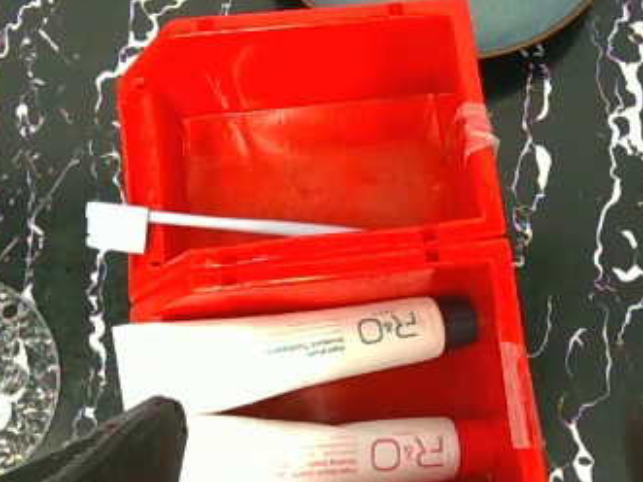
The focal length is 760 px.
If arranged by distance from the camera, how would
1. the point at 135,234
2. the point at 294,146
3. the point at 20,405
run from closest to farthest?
the point at 135,234
the point at 20,405
the point at 294,146

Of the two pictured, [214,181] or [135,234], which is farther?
[214,181]

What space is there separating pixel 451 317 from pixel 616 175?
14.0cm

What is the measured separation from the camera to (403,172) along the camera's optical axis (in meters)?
0.43

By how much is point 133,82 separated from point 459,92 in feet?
0.54

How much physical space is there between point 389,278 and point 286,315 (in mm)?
55

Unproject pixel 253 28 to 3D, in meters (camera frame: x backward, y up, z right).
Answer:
(-0.374, 0.099, -0.031)

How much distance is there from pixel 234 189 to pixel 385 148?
0.285 ft

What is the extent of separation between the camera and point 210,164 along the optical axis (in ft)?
1.43

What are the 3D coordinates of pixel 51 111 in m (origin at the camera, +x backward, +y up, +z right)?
(-0.451, 0.070, -0.148)

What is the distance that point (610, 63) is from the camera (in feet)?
1.47

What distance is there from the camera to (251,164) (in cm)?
43.5

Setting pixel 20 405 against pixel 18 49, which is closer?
pixel 20 405

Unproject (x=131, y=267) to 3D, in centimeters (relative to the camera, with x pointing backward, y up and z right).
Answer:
(-37.7, -1.3, -9.0)

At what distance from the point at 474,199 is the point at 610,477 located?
0.17m

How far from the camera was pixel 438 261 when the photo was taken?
0.33 meters

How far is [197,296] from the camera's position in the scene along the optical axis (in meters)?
0.34

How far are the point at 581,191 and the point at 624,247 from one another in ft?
0.13

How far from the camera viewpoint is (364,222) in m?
0.42

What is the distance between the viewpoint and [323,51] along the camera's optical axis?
0.39 meters

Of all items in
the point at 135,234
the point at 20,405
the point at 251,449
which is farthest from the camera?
the point at 20,405

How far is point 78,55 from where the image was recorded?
1.512ft

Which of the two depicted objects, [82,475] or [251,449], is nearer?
[82,475]
